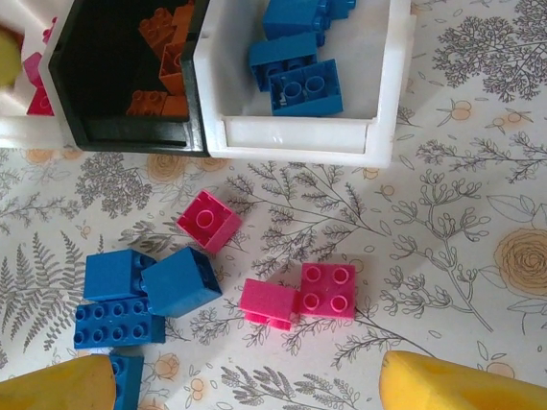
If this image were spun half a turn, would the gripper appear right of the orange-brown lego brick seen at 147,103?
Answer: no
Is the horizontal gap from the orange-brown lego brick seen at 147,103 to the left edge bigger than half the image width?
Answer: no
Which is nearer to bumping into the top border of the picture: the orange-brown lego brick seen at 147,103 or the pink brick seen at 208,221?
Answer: the orange-brown lego brick
